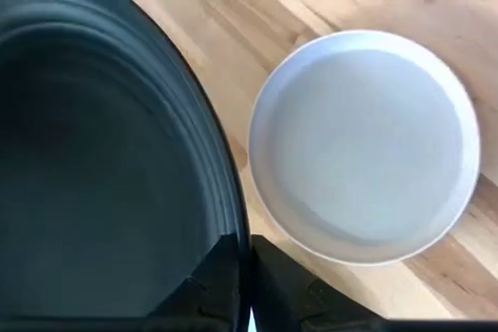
breadth of the white plate at (364, 138): 191 millimeters.
